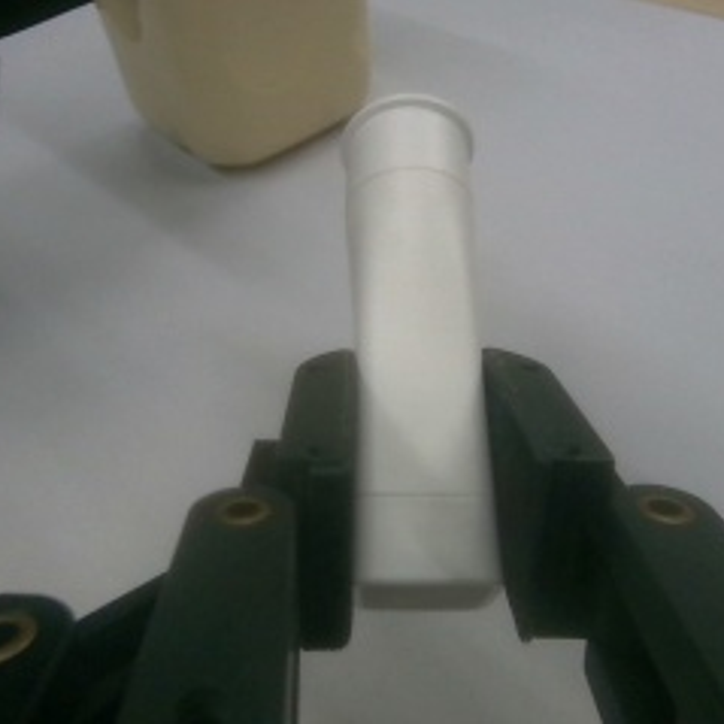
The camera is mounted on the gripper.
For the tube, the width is 1.6 centimetres.
